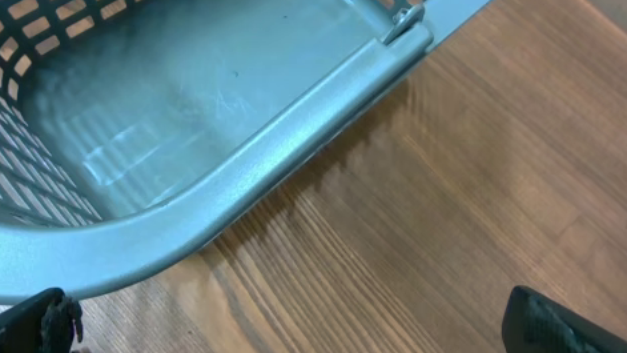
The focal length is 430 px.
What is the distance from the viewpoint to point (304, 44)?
0.457 metres

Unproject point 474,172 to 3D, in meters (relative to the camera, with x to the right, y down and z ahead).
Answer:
(0.173, -0.005, 0.473)

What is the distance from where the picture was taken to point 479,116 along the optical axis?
1.645 feet

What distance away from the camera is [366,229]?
0.427 m

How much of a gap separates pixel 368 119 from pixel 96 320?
32.4cm

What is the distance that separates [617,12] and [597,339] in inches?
27.17

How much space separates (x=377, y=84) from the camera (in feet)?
0.472

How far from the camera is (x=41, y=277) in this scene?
10.7 cm

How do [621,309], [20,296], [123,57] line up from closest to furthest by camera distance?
1. [20,296]
2. [123,57]
3. [621,309]

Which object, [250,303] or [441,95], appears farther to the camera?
[441,95]

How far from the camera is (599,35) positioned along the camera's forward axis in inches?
23.12

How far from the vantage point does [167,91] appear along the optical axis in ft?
1.340

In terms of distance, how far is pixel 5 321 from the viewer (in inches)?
2.95

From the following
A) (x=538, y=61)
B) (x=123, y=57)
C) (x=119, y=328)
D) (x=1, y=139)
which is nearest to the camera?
(x=1, y=139)

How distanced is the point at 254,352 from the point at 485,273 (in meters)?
0.234

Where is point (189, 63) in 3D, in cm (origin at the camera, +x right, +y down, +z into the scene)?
(-12.4, -11.4, 42.2)

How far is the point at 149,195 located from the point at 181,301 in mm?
97

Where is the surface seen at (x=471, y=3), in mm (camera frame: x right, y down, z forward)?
(64, -71, 176)

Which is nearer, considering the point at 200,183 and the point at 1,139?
the point at 200,183

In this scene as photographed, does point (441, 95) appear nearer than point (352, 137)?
No

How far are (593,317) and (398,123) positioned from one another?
27.0cm

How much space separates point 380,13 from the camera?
0.483m

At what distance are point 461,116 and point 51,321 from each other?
47.6 centimetres
